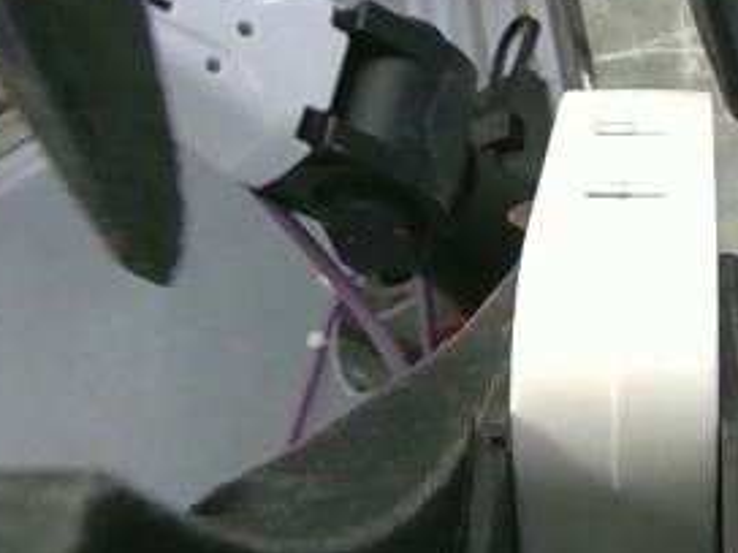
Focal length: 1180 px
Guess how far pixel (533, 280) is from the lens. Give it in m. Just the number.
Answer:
0.099
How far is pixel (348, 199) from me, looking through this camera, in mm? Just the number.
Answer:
460
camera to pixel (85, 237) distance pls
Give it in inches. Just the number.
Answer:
32.3
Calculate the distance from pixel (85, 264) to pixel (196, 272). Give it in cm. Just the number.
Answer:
11.3
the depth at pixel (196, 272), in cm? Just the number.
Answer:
72.5
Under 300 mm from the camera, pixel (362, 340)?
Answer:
No
